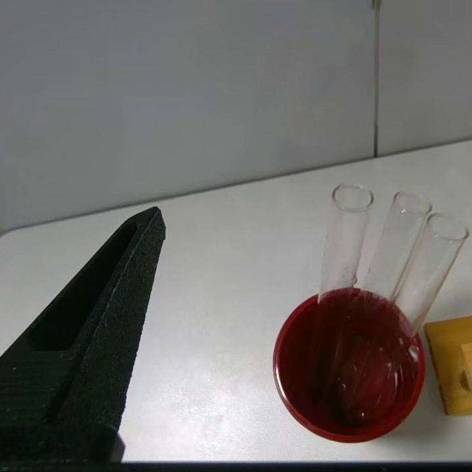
Input: Determine whether the dark red cup at (x=348, y=356) is narrower than 50 millimeters.
a. Yes
b. No
Output: b
Input: Quick one: depth of the dark red cup at (x=348, y=356)?
a. 285 millimeters
b. 141 millimeters
Output: a
